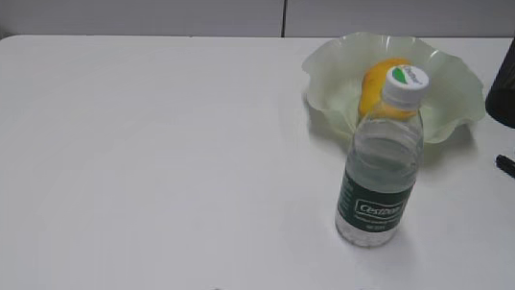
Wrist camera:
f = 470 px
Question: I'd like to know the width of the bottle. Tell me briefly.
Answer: About 0.055 meters across.

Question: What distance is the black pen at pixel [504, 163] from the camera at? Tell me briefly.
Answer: 0.526 meters, roughly.

